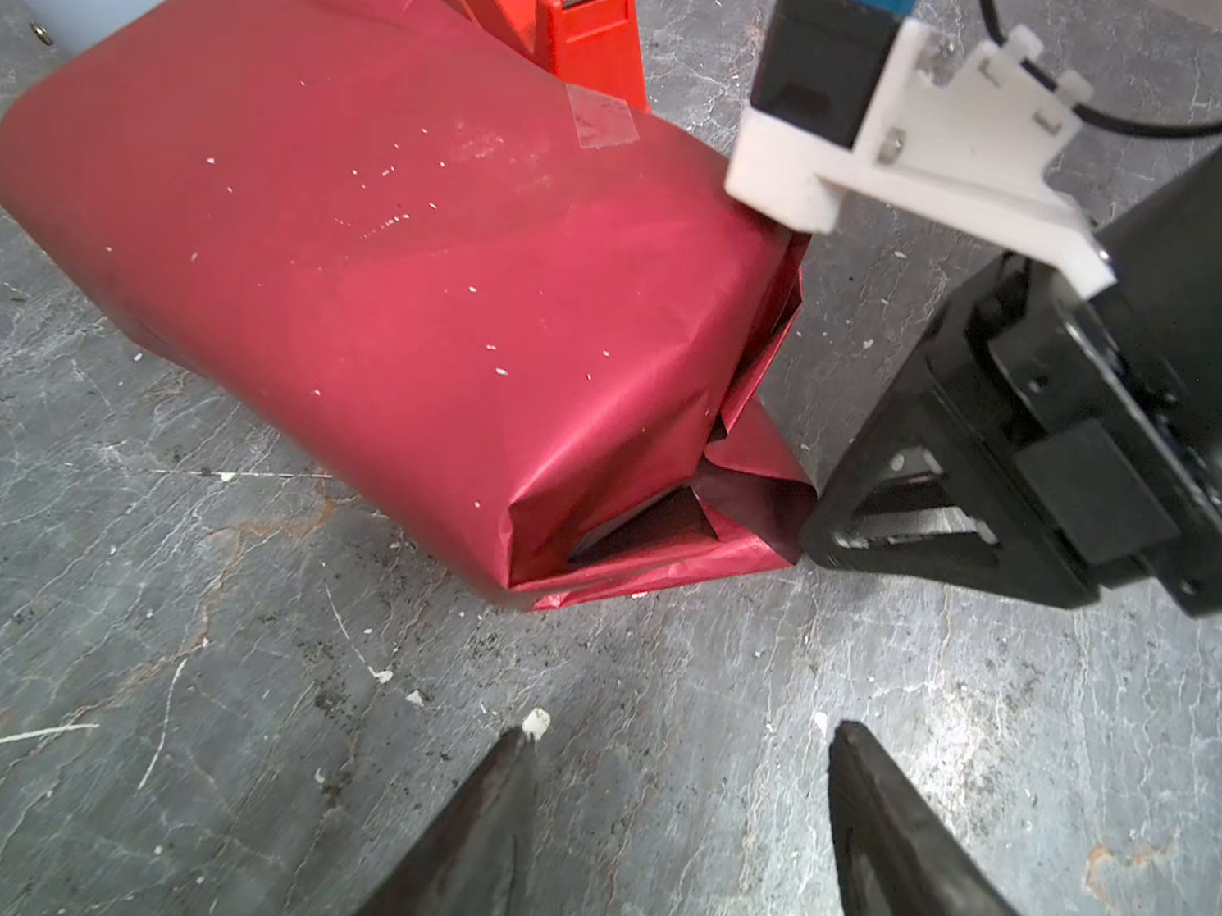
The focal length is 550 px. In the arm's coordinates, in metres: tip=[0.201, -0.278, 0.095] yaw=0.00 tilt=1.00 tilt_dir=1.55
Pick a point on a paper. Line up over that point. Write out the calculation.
Paper: at (408, 307)
Going straight down, the gripper lands at: (667, 784)
Gap right in the picture ≈ -0.068 m
Gap up in the picture ≈ 0.095 m
Picture right, in the arm's axes = (cos(yaw), sin(yaw)) = (cos(0.00), sin(0.00)) = (1.000, 0.000)
Picture up, in the arm's axes = (-sin(yaw), cos(yaw)) = (0.000, 1.000)
Move = gap right × picture right + gap up × picture up = -0.068 × (1.000, 0.000) + 0.095 × (0.000, 1.000) = (-0.068, 0.095) m
New position = tip + move = (0.201, -0.278) + (-0.068, 0.095) = (0.133, -0.183) m
Distance to move = √((-0.068)² + 0.095²) = 0.117 m
Lined up before moving (within 0.02 m)? 0.117 ≥ 0.02, so no
